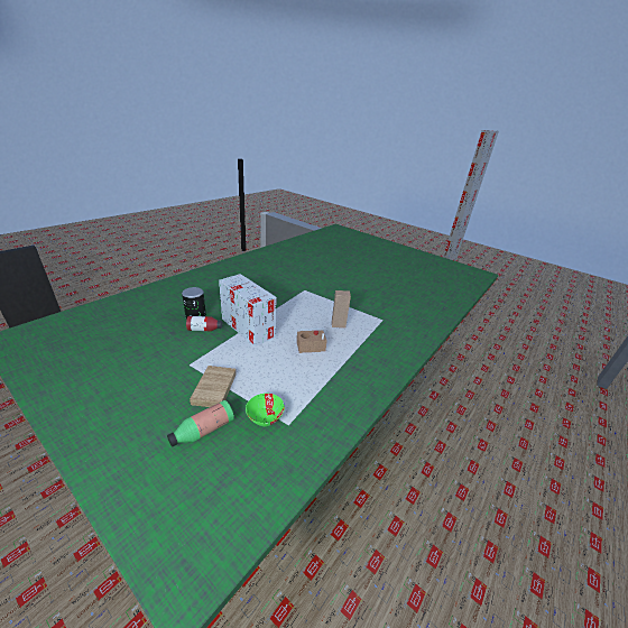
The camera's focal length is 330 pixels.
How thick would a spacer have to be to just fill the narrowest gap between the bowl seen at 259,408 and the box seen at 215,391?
7.4 cm.

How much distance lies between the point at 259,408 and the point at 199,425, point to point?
16.9 cm.

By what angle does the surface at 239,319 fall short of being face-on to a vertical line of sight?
90 degrees.

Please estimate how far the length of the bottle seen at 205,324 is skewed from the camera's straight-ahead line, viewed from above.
85 degrees.

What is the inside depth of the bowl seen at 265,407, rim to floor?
3.7 cm.

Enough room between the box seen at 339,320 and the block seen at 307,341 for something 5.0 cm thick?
Yes.

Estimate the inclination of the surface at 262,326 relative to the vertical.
0 degrees.

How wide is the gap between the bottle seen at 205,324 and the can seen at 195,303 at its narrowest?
1.8 cm.

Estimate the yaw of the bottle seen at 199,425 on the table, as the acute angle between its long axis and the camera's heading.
46 degrees.

